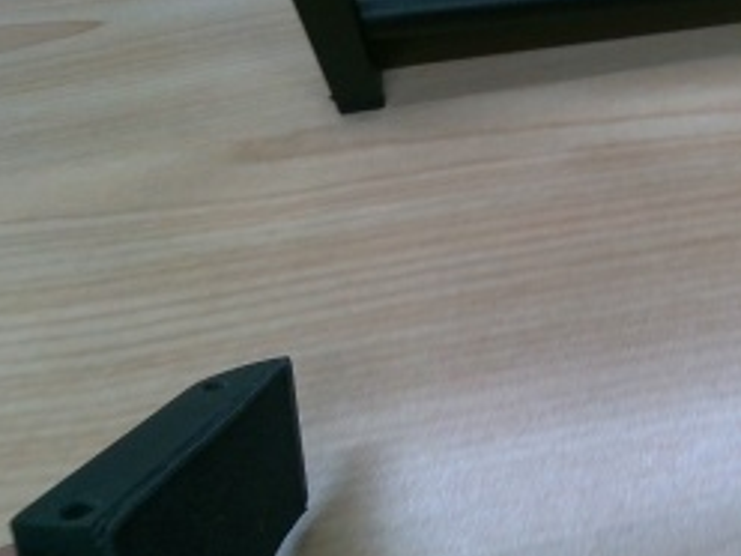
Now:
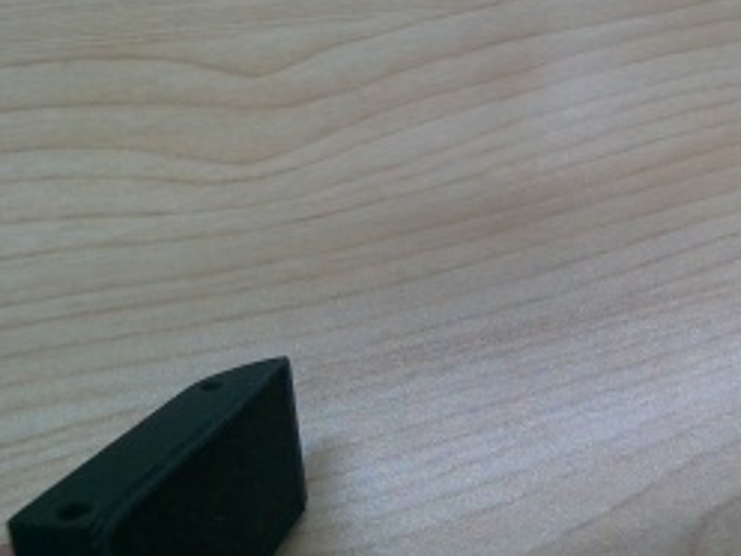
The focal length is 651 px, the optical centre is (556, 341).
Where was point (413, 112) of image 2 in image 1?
out of view
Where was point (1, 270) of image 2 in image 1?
out of view
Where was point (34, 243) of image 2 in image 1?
out of view
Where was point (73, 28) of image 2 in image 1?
out of view
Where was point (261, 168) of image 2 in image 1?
out of view
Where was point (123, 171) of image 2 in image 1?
out of view
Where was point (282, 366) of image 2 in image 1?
on the gripper
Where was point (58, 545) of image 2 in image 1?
on the gripper
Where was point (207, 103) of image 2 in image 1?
out of view
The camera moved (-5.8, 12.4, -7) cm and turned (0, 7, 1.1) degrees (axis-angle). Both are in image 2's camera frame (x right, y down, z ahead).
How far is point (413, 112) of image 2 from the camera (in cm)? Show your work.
Same point in image 1: out of view, so can't triangulate
Estimated depth ≈ 13.6 cm
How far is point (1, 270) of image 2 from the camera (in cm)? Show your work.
Same point in image 1: out of view, so can't triangulate
Estimated depth ≈ 11.1 cm
